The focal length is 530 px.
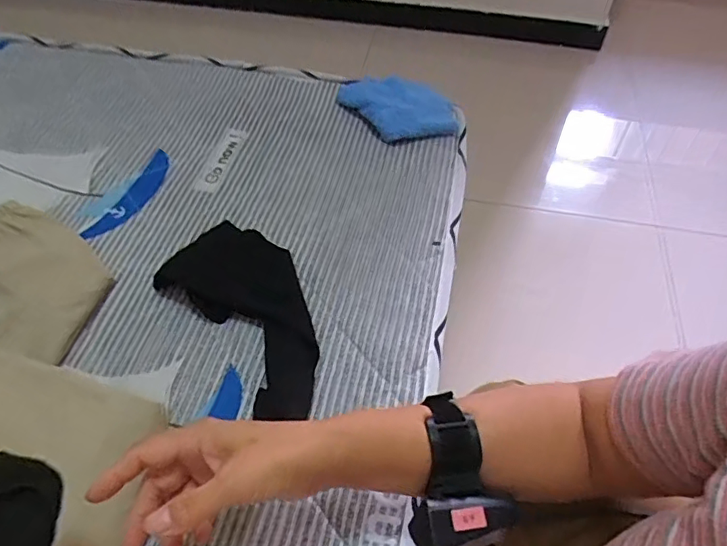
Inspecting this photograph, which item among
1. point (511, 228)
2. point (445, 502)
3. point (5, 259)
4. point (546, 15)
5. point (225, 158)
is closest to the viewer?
point (445, 502)

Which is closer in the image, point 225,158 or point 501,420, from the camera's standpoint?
point 501,420

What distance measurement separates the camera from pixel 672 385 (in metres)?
0.319

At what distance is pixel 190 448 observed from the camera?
1.076ft

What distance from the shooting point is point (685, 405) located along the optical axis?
0.303 metres

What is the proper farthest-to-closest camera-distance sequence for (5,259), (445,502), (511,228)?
(511,228), (5,259), (445,502)

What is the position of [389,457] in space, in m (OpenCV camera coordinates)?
(0.017, 0.121, 0.350)

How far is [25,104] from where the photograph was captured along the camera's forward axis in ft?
2.594

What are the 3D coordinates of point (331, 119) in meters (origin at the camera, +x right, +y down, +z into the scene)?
(-0.047, -0.224, 0.779)

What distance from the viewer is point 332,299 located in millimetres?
563

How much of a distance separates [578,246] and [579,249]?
12mm

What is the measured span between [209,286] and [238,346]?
0.069m

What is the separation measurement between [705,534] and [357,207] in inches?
18.59

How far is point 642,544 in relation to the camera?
29.4 centimetres

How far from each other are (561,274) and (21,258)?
129.9cm

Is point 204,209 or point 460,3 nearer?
point 204,209

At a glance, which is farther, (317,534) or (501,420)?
(317,534)

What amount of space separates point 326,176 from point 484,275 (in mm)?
967

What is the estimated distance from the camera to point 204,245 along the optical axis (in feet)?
1.885

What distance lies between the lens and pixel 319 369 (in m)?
0.513

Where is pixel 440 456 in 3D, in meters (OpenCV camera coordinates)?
(0.052, 0.124, 0.361)

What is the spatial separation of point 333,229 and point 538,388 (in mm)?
310

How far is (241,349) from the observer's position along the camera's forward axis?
0.529m
